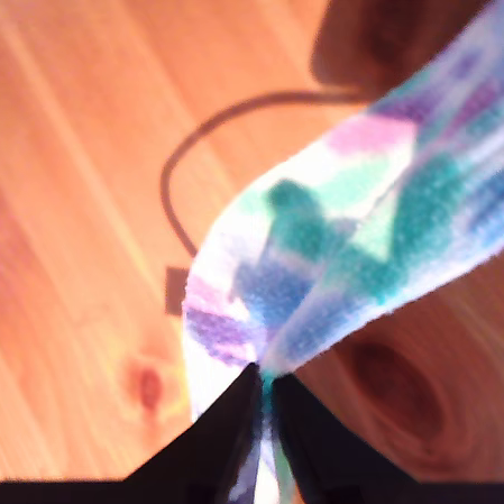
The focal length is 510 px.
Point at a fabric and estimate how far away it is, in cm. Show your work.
Location: (443, 157)
Opposite edges: (346, 121), (446, 281)
Size in pixels = sqrt((446 - 346)**2 + (281 - 121)**2) = 189 px
Actual size ~ 5.7 cm
Distance from the camera = focal length * actual size / size in pixels = 510 * 5.7 / 189 = 15.4 cm
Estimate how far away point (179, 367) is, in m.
0.195
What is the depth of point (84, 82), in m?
0.196
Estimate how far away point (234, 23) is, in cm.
16.8
